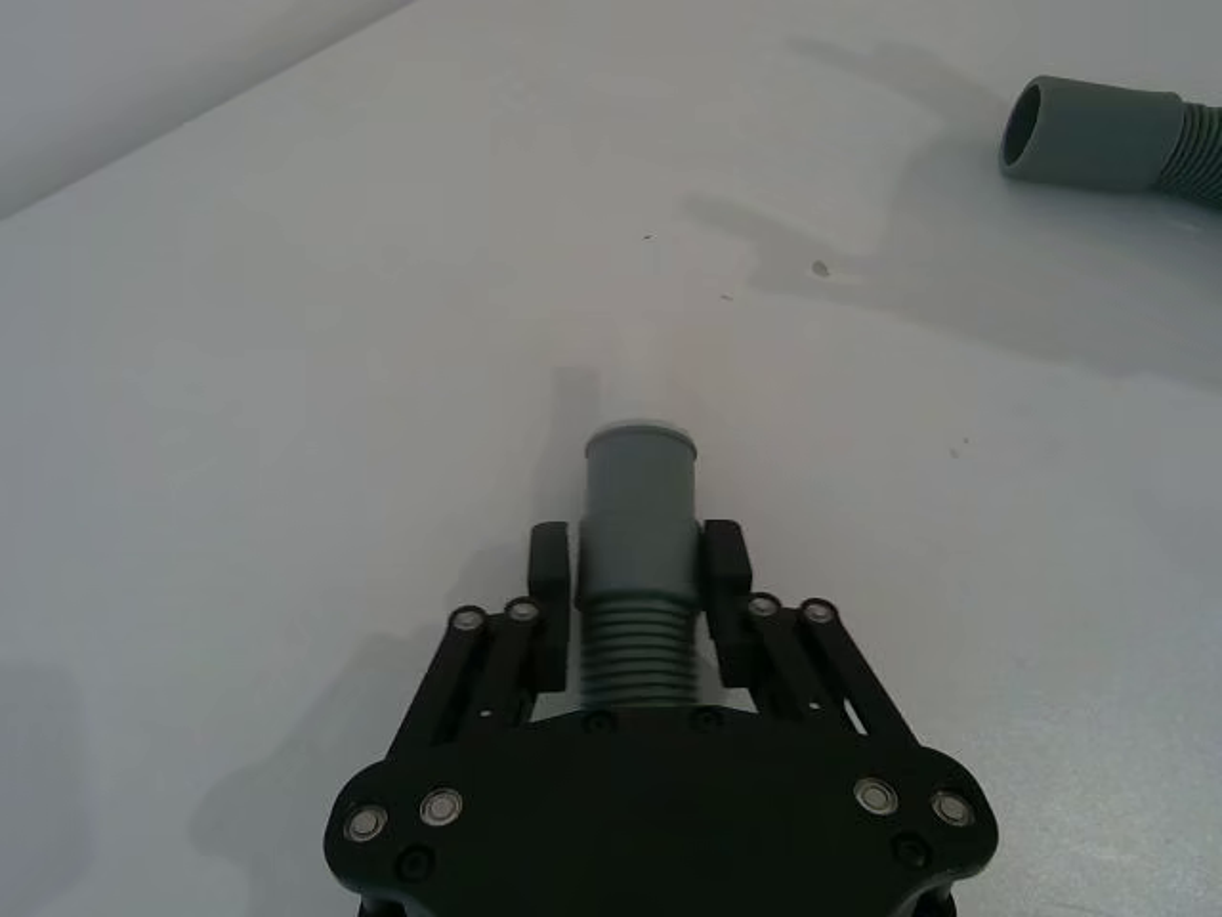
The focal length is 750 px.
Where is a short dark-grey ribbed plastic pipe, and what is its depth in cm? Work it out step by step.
Pixel: (638, 593)
Opposite edges: (579, 565), (695, 565)
Apparent span = 695 − 579 = 116 px
Actual span ≈ 2.4 cm
Depth = focal length × actual span / apparent span = 750 × 2.4 / 116 = 15.5 cm
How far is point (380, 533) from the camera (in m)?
0.194
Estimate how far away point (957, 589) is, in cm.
18.1
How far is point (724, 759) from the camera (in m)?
0.104
